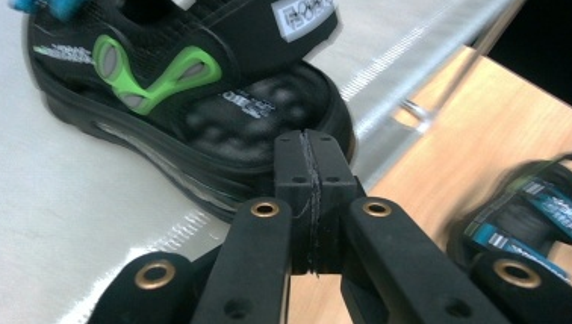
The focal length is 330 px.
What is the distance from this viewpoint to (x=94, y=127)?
14.7cm

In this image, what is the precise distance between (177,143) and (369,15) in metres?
0.14

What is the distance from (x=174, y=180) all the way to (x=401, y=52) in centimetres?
13.8

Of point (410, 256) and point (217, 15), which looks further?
point (217, 15)

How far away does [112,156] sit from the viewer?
0.15 meters

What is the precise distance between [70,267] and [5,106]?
0.317 ft

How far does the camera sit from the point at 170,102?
0.12 m

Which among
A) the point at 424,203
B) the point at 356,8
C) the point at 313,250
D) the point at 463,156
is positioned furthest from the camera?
the point at 463,156

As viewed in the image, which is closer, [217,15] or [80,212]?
[217,15]

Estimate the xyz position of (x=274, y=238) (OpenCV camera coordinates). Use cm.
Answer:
(-0.2, 1.6, 6.8)

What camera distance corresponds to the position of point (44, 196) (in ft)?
0.45

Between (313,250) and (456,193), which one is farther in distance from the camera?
(456,193)

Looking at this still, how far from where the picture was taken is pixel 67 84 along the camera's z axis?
141mm

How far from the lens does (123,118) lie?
0.436 feet

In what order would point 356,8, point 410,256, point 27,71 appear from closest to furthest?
point 410,256
point 27,71
point 356,8

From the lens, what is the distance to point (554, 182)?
0.30 m

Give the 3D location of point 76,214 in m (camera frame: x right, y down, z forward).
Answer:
(-0.087, 0.022, 0.133)

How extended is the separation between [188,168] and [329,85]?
6.7 cm

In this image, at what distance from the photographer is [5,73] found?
17.0cm

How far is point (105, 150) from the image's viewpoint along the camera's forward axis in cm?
15.0

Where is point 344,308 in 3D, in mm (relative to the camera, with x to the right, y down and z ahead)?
(51, 130, 289)

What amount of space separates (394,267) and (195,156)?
0.09 m
